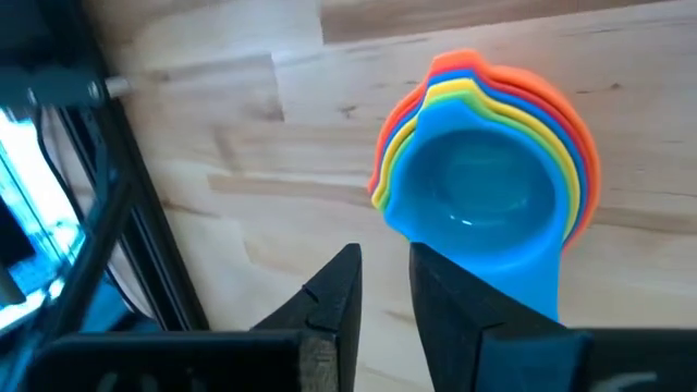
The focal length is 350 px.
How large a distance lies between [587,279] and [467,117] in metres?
0.136

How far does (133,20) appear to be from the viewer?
0.263 meters

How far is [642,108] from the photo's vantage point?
0.149 metres

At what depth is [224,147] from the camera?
27.7 centimetres

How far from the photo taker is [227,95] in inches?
9.92

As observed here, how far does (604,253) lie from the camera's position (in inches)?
7.13

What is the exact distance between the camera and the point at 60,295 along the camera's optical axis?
0.963ft

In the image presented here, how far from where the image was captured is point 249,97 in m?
0.244

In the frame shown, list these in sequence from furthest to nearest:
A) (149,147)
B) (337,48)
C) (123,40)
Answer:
(149,147)
(123,40)
(337,48)

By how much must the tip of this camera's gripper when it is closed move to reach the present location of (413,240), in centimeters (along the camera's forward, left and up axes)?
(3.9, -1.4, 0.1)

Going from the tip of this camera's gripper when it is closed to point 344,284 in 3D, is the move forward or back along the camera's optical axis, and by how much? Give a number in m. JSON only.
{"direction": "back", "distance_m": 0.034}

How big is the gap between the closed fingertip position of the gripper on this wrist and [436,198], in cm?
4.7

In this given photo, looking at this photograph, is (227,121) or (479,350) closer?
(479,350)

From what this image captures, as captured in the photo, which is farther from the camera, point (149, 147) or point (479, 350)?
point (149, 147)

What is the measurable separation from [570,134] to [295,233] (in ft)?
0.691

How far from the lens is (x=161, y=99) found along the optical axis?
287mm

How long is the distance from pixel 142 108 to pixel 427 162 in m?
0.278

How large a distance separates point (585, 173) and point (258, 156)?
0.692ft

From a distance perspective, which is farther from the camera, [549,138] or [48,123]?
[48,123]

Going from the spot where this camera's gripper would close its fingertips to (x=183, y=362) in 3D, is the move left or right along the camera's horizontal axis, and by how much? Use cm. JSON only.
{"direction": "left", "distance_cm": 2.8}

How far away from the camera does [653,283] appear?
6.96 inches

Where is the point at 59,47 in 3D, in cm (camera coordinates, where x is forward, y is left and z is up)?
(27.5, 23.4, 11.9)

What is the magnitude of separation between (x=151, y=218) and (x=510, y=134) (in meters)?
0.352

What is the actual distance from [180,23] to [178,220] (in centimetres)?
19.2

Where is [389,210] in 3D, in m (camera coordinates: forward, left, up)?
(0.147, -0.014, -0.005)

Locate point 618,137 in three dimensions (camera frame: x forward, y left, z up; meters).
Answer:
(0.157, -0.118, 0.027)

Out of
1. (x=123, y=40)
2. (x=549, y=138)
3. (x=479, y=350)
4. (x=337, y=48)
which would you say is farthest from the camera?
(x=123, y=40)
